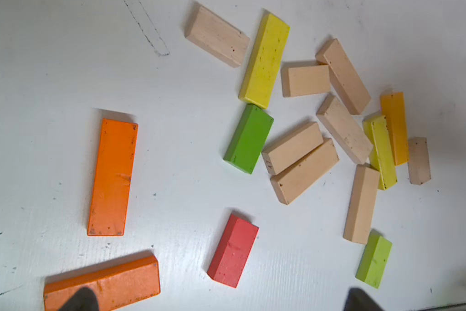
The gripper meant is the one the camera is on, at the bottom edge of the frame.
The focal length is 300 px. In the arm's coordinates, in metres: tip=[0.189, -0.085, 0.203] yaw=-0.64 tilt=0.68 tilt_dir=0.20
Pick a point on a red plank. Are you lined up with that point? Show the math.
Red plank: pixel (239, 234)
Spot straight below the gripper: (118, 201)
Error right in the image: about 0.115 m
Error up in the image: about -0.041 m
Image right, in the arm's axes = (cos(yaw), sin(yaw)) = (cos(-0.64), sin(-0.64)) = (0.802, -0.597)
Image up, in the arm's axes = (-sin(yaw), cos(yaw)) = (0.597, 0.802)
Move = error right * image right + error up * image up = 0.115 * (0.802, -0.597) + (-0.041) * (0.597, 0.802) = (0.068, -0.102) m
Goal = tip + move = (0.189, -0.085) + (0.068, -0.102) = (0.257, -0.187) m
Distance to move = sqrt(0.068^2 + (-0.102)^2) = 0.123 m
Lined up (within 0.02 m)? 0.123 >= 0.02, so no
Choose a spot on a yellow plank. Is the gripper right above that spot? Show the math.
Yellow plank: pixel (264, 65)
Spot straight below the gripper: (118, 201)
Error right in the image: about 0.141 m
Error up in the image: about 0.117 m
Image right, in the arm's axes = (cos(yaw), sin(yaw)) = (cos(-0.64), sin(-0.64)) = (0.802, -0.597)
Image up, in the arm's axes = (-sin(yaw), cos(yaw)) = (0.597, 0.802)
Move = error right * image right + error up * image up = 0.141 * (0.802, -0.597) + 0.117 * (0.597, 0.802) = (0.183, 0.010) m
Goal = tip + move = (0.189, -0.085) + (0.183, 0.010) = (0.372, -0.075) m
Distance to move = sqrt(0.183^2 + 0.010^2) = 0.183 m
Lined up (within 0.02 m)? 0.183 >= 0.02, so no
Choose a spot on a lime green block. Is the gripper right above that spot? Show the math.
Lime green block: pixel (370, 272)
Spot straight below the gripper: (118, 201)
Error right in the image: about 0.308 m
Error up in the image: about -0.112 m
Image right, in the arm's axes = (cos(yaw), sin(yaw)) = (cos(-0.64), sin(-0.64)) = (0.802, -0.597)
Image up, in the arm's axes = (-sin(yaw), cos(yaw)) = (0.597, 0.802)
Move = error right * image right + error up * image up = 0.308 * (0.802, -0.597) + (-0.112) * (0.597, 0.802) = (0.180, -0.274) m
Goal = tip + move = (0.189, -0.085) + (0.180, -0.274) = (0.369, -0.359) m
Distance to move = sqrt(0.180^2 + (-0.274)^2) = 0.328 m
Lined up (within 0.02 m)? 0.328 >= 0.02, so no
